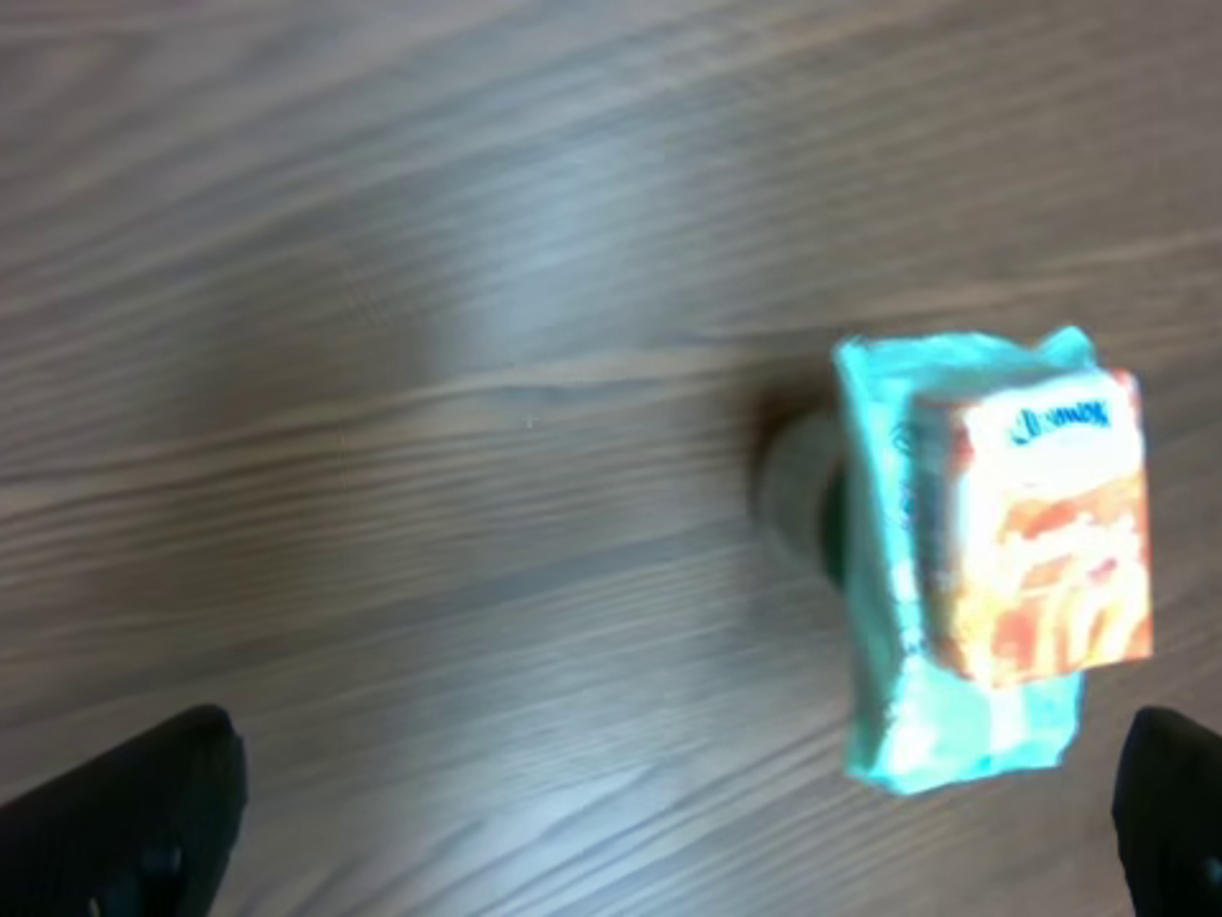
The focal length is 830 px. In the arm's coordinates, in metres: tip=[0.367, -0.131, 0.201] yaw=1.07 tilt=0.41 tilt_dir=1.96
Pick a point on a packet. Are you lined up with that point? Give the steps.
Packet: pixel (945, 729)
Going straight down, the gripper lands at: (509, 472)
Gap right in the image ≈ 0.108 m
Gap up in the image ≈ -0.057 m
Image right, in the arm's axes = (cos(yaw), sin(yaw)) = (cos(1.07), sin(1.07)) = (0.480, 0.877)
Image up, in the arm's axes = (-sin(yaw), cos(yaw)) = (-0.877, 0.480)
Move = gap right · image right + gap up · image up = 0.108 · (0.480, 0.877) + (-0.057) · (-0.877, 0.480) = (0.102, 0.067) m
Goal = tip + move = (0.367, -0.131) + (0.102, 0.067) = (0.469, -0.064) m
Distance to move = √(0.102² + 0.067²) = 0.122 m
Lined up (within 0.02 m)? 0.122 ≥ 0.02, so no
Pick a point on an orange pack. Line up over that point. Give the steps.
Orange pack: pixel (1034, 548)
Going straight down, the gripper lands at: (509, 472)
Gap right in the image ≈ 0.116 m
Gap up in the image ≈ -0.002 m
Image right, in the arm's axes = (cos(yaw), sin(yaw)) = (cos(1.07), sin(1.07)) = (0.480, 0.877)
Image up, in the arm's axes = (-sin(yaw), cos(yaw)) = (-0.877, 0.480)
Move = gap right · image right + gap up · image up = 0.116 · (0.480, 0.877) + (-0.002) · (-0.877, 0.480) = (0.057, 0.101) m
Goal = tip + move = (0.367, -0.131) + (0.057, 0.101) = (0.424, -0.030) m
Distance to move = √(0.057² + 0.101²) = 0.116 m
Lined up before moving (within 0.02 m)? 0.116 ≥ 0.02, so no
